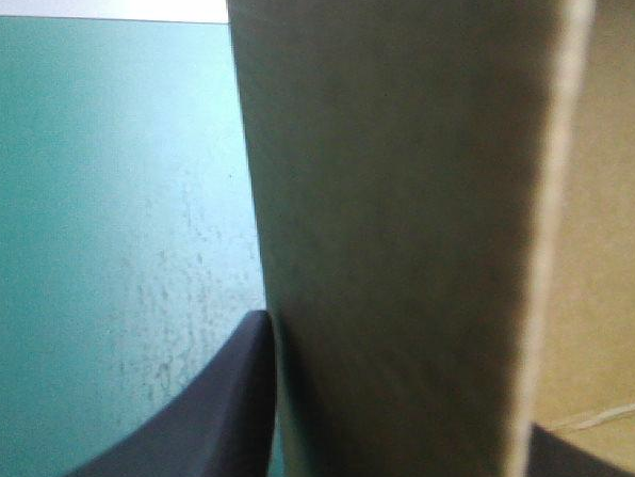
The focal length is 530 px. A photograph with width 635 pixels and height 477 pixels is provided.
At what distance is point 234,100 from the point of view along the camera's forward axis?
18.63 inches

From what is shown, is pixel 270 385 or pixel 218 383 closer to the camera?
pixel 218 383

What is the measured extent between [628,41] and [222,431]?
16.7cm

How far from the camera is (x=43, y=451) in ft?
1.078

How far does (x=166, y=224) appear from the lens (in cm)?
40.7

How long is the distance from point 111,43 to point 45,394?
0.305 metres

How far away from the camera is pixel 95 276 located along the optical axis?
379mm

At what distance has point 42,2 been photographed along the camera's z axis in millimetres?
476

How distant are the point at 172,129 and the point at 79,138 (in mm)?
72

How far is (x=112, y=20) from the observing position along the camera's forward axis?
0.486 m

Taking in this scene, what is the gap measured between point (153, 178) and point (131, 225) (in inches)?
1.75

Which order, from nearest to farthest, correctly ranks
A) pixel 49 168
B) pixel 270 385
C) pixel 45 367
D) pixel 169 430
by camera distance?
1. pixel 169 430
2. pixel 270 385
3. pixel 45 367
4. pixel 49 168

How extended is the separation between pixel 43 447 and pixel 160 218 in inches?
6.59

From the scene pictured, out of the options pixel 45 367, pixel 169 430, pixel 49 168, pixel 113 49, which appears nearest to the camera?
pixel 169 430

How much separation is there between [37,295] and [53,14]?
0.275 meters

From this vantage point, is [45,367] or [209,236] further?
[209,236]

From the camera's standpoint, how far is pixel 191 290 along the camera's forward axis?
38.8 cm

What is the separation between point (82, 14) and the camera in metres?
0.480

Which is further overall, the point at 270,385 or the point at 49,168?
the point at 49,168

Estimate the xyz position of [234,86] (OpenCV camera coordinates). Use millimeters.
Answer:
(-76, -140, 481)

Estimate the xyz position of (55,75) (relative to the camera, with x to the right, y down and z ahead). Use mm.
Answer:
(-223, -139, 446)

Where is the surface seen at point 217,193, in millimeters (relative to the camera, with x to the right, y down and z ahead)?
(-81, -37, 428)

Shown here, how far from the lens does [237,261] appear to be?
40.5 cm
